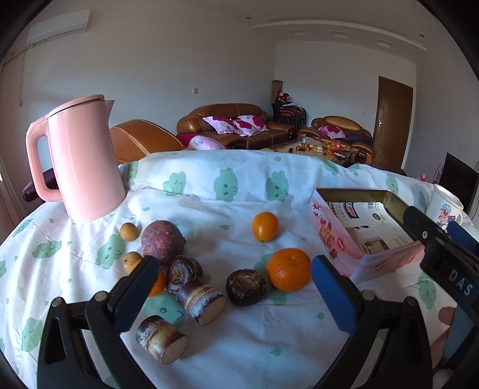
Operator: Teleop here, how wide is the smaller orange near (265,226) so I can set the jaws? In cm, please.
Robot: 3.4cm
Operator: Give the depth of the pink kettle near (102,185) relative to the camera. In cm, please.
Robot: 26.2cm
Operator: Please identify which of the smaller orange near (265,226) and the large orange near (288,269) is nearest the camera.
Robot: the large orange
